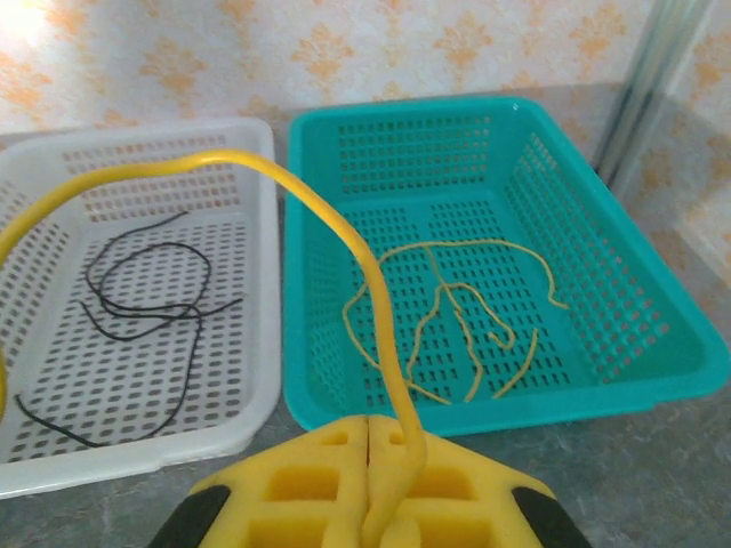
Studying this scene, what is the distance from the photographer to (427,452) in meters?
0.07

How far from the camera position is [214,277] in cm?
44.2

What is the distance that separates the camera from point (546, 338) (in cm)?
38.8

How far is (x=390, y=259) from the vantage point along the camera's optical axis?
0.46 metres

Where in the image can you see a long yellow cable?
[299,188]

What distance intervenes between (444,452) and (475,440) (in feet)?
0.94

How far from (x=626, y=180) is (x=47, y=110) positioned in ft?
2.12

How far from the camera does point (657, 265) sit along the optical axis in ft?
1.01

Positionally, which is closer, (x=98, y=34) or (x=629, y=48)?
(x=98, y=34)

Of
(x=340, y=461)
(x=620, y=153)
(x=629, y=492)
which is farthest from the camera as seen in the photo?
(x=620, y=153)

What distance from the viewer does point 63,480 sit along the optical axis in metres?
0.22

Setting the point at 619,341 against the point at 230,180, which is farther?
the point at 230,180

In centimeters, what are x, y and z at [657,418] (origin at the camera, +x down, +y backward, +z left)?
(11.5, -34.2, -22.2)

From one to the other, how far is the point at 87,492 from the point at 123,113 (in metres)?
0.34

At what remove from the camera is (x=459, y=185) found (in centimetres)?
52.2

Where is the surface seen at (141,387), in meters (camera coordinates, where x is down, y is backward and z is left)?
(0.096, -0.362, 0.187)

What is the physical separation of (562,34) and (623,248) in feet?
0.85

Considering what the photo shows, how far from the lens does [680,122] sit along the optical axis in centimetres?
46.8

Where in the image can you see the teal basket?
[480,400]
